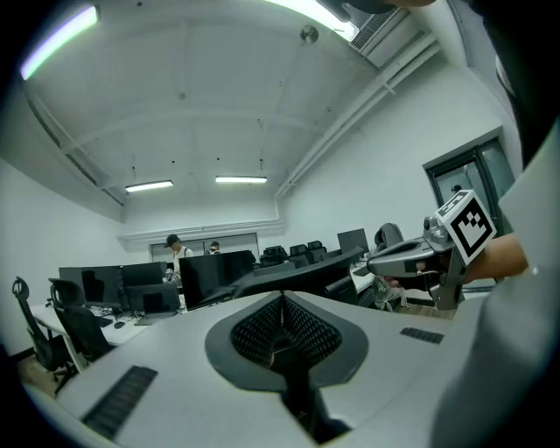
Input: Not the pixel distance, the real one: how far is the backrest near (298, 250) from point (397, 209)? Roughly is fine.
Output: Around 1.7 m, point to point.
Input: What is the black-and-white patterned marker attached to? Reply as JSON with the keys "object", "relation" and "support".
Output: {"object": "black-and-white patterned marker", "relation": "on", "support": "grey handheld device at the right"}
Input: Judging by depth only, is point (316, 192) nearer to the viewer than point (391, 178)? (Y/N)
Output: N
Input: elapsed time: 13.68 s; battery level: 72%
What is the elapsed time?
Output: The elapsed time is 13.68 s.
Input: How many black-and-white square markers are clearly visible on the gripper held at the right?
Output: One marker
Input: what depth is the backrest near (298, 250) at
Roughly is fine.
Output: Roughly 2.3 m.
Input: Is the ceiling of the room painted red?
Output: No, the ceiling is not red; it looks white or pale grey.
Input: From the camera's point of view, is point (178, 209) more than 2.1 m away? (Y/N)
Output: Y
